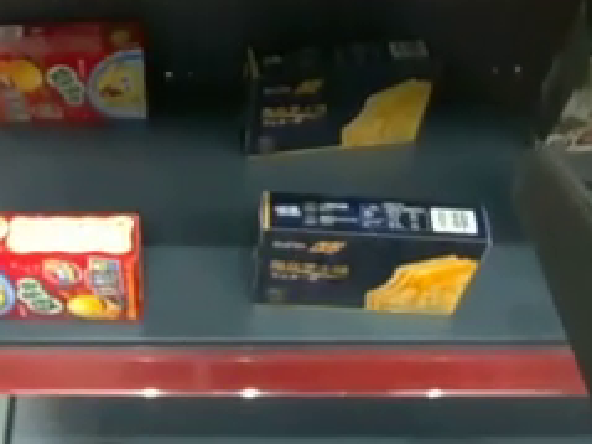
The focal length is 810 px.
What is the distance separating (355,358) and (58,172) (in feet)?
0.993

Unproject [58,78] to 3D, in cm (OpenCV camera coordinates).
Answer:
(-21.0, -12.8, 69.7)

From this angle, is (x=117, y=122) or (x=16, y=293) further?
(x=117, y=122)

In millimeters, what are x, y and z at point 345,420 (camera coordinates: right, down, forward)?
(55, 241, 1037)

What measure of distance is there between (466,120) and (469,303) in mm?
190

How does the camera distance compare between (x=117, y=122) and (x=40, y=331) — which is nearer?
(x=40, y=331)

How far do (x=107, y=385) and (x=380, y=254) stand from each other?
0.241 m

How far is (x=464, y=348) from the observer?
2.235ft

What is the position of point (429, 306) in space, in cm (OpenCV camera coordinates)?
(10.2, 6.6, 68.3)

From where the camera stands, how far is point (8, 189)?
0.696 meters

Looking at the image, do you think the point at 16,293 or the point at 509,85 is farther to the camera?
the point at 509,85

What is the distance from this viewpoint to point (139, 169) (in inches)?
28.62

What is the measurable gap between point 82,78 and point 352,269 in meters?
0.287

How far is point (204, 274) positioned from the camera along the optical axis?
0.682 metres

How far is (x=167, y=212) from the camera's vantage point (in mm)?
708

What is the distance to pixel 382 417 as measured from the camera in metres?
1.049

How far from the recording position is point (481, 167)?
0.778 m

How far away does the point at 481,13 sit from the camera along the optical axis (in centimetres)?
74.5

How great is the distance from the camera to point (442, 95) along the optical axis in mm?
816

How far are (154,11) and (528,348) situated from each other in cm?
41.7

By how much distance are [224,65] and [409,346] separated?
0.304 m
